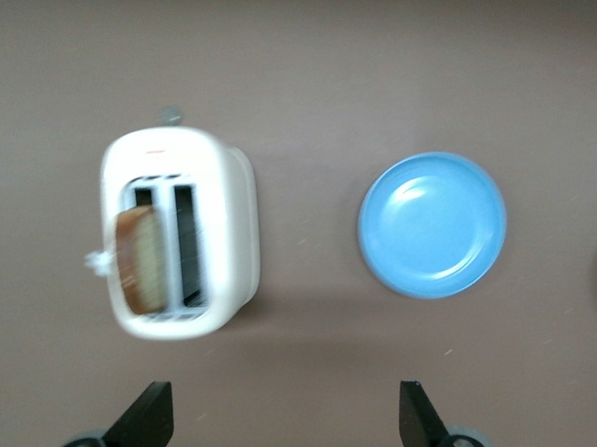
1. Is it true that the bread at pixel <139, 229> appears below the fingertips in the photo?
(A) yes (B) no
B
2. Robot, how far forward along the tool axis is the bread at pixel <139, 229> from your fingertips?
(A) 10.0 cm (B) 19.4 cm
B
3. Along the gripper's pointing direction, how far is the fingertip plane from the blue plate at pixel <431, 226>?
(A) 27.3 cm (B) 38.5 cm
B
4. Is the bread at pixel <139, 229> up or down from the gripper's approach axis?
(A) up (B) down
A
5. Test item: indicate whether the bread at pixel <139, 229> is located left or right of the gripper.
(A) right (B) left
B
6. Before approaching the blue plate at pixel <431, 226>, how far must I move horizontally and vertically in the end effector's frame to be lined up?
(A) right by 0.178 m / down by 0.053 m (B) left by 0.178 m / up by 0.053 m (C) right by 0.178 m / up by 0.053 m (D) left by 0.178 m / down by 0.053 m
C
